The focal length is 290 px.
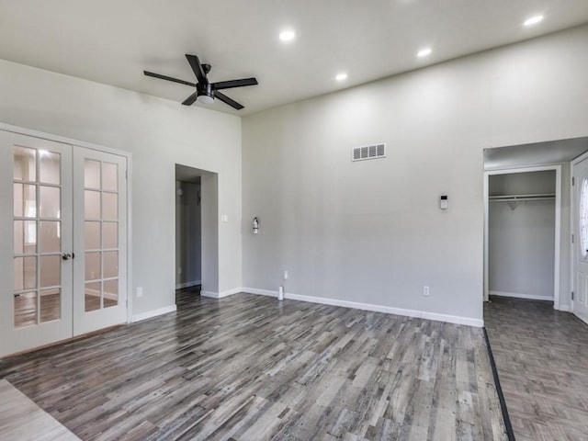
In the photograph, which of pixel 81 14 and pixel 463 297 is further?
pixel 463 297

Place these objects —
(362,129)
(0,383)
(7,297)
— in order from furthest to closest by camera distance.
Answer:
(362,129) → (7,297) → (0,383)

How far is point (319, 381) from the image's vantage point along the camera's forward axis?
8.29 ft

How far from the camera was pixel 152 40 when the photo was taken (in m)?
3.17

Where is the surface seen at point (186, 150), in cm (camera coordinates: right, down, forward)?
(-184, -121, 493)

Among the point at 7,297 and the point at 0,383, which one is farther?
the point at 7,297

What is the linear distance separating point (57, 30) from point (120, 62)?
0.68 metres

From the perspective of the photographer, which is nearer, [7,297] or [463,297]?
[7,297]

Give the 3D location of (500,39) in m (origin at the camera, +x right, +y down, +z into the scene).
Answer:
(2.54, -2.24, 3.53)

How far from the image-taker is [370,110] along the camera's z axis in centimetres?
465

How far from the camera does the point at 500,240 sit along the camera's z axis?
5590 millimetres

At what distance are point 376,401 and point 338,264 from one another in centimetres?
276

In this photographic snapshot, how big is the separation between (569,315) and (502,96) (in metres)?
3.39

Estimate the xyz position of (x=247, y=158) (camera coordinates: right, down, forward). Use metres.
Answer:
(-0.96, -1.29, 5.94)

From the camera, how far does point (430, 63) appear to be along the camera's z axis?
4.10m

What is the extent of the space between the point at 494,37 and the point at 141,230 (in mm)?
5328

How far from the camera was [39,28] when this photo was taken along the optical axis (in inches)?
109

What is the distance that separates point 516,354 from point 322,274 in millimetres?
2789

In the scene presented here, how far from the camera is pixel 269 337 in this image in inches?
139

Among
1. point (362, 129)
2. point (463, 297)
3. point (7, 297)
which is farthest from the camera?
point (362, 129)

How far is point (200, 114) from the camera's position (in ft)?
16.9

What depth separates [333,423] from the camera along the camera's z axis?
2.00 meters

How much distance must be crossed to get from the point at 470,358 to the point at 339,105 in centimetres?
408
